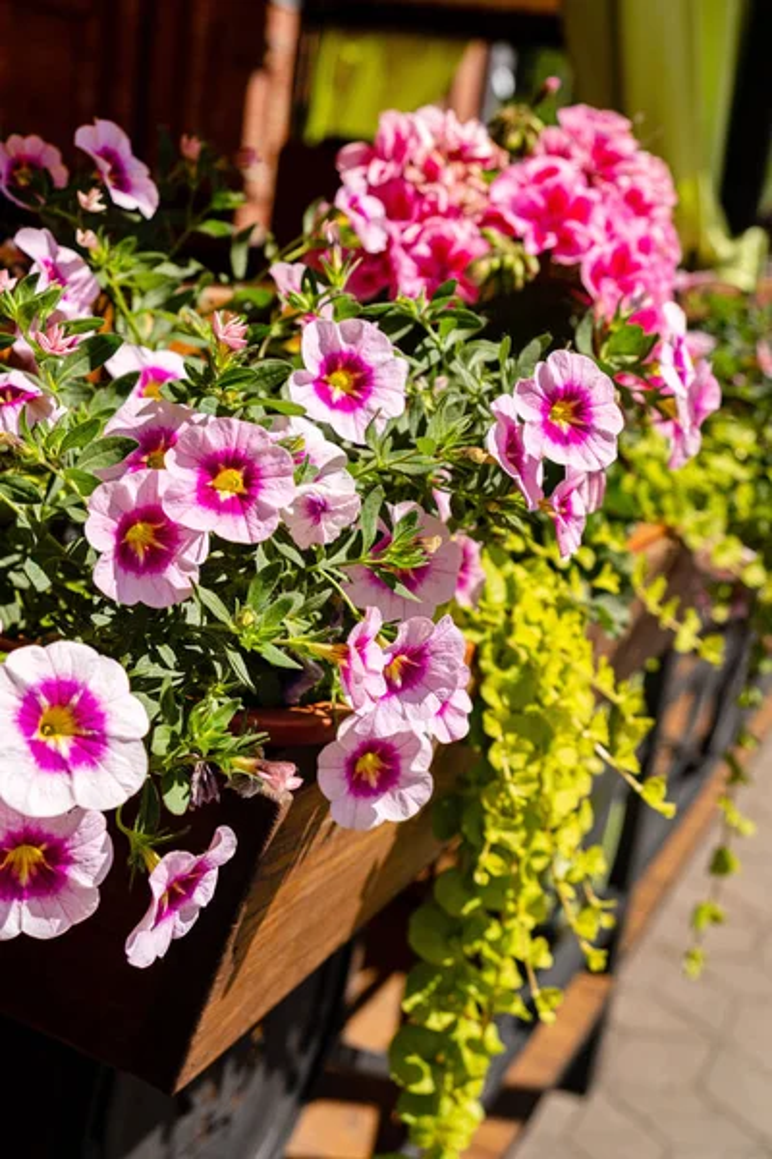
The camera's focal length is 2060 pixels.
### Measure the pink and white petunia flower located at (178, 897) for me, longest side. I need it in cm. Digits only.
4.1

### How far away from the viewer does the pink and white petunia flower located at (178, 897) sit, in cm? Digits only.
50.7

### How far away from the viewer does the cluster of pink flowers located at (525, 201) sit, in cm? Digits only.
72.9

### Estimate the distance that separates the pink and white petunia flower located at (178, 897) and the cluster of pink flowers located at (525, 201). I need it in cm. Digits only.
32.3

